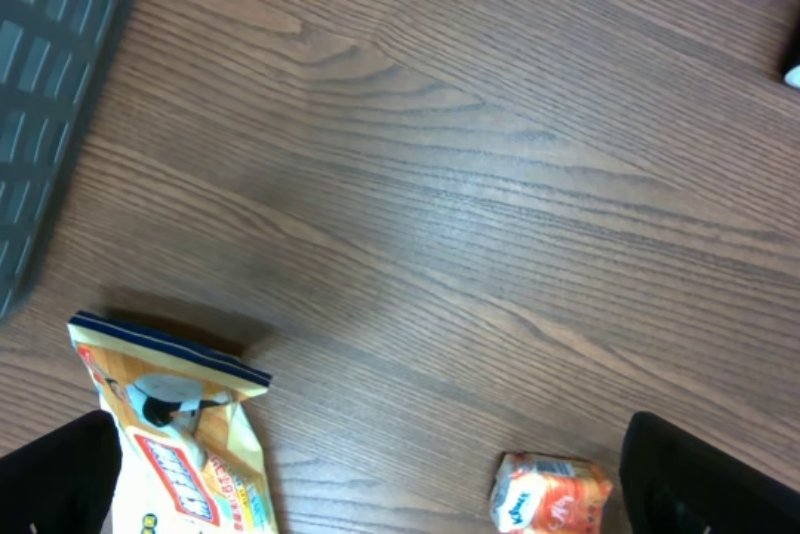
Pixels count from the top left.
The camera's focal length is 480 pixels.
- Say how far the tool tip is from the snack packet located at (553, 490). Use m. Leave out the unit.
= 0.305
